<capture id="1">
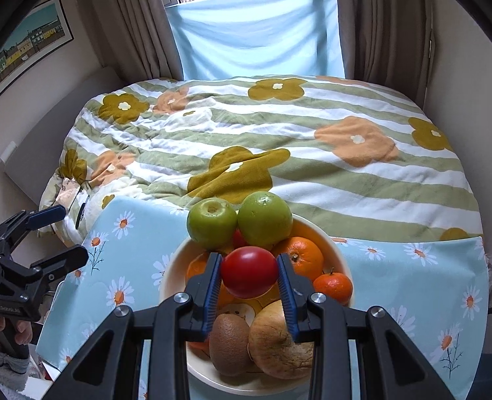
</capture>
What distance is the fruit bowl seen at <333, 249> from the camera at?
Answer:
0.188 m
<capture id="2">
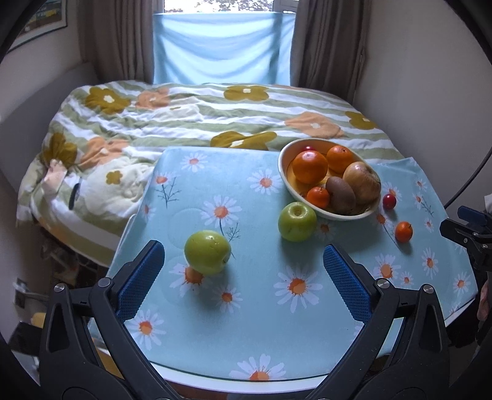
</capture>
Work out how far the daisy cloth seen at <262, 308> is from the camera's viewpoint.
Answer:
0.194 m
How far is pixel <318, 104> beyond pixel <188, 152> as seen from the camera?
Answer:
0.633 m
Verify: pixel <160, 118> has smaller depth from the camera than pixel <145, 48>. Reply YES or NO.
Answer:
YES
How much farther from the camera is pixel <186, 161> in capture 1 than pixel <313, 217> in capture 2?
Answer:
0.438 m
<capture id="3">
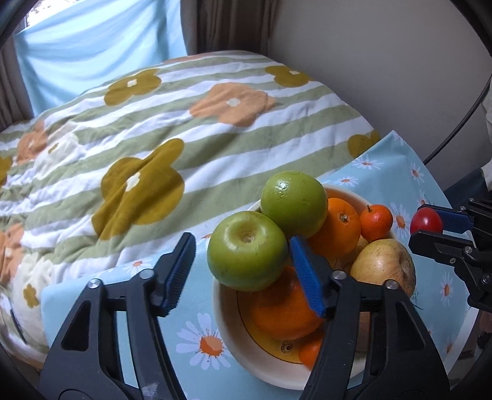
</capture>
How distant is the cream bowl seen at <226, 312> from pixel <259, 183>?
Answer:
0.349 m
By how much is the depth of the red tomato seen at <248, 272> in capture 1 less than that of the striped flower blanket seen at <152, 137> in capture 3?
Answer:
0.386 m
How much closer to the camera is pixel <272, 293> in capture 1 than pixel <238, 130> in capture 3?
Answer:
0.315 m
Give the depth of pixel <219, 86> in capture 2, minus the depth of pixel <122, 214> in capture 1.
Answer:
0.745 m
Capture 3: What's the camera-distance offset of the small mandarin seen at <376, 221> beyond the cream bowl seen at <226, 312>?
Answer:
0.023 m
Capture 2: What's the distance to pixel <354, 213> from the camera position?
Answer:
0.278 m
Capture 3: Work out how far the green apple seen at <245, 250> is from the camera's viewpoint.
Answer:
0.101 m
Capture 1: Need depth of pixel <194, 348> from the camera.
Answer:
0.166 m
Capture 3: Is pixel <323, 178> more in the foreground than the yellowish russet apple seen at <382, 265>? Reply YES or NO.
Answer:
NO
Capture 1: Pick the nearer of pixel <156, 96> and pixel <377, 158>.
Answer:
pixel <377, 158>
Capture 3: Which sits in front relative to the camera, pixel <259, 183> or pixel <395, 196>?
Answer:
pixel <395, 196>
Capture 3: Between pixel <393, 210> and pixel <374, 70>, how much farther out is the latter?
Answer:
0.334 m
